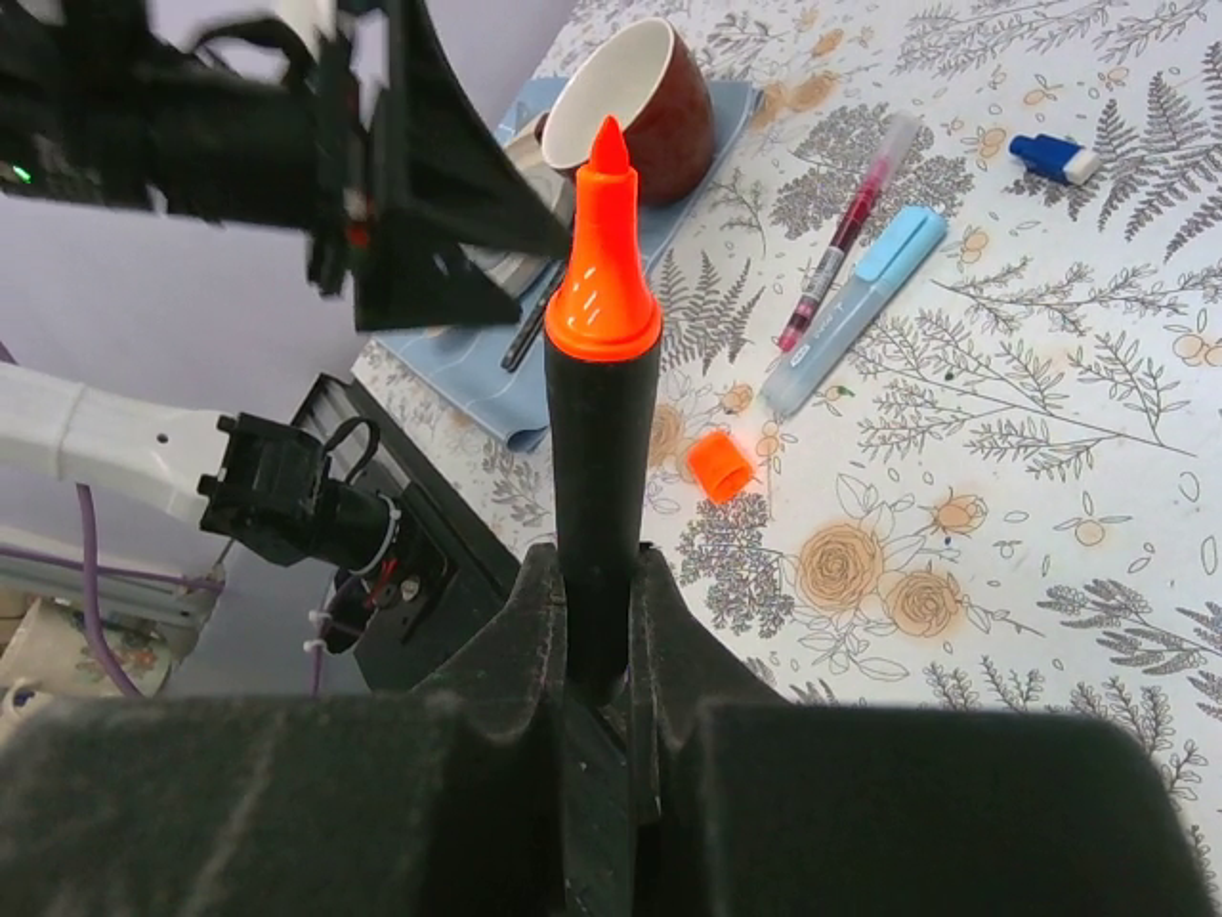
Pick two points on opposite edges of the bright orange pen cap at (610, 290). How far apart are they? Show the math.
True span ≈ 2.5 cm
Opposite edges: (595, 362), (636, 172)
Span in the image = √((636 - 595)² + (362 - 172)²) = 194 px
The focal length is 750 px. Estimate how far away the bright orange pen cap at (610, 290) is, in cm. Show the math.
Distance = focal length × true span / span in the image = 750 × 2.5 / 194 = 9.7 cm
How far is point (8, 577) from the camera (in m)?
0.714
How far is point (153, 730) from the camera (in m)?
0.034
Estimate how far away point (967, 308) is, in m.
0.335
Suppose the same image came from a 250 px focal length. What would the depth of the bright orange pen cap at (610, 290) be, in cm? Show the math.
Distance = focal length × true span / span in the image = 250 × 2.5 / 194 = 3.2 cm
